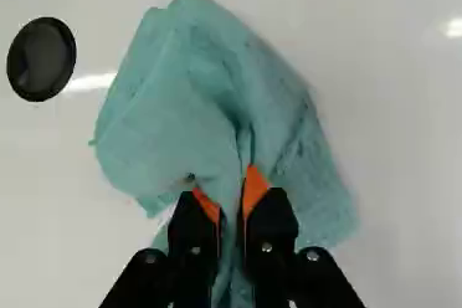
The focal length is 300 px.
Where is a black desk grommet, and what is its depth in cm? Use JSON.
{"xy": [41, 60], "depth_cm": 30.6}
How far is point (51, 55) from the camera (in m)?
0.30
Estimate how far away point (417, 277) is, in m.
0.20
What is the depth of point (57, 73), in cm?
29.9
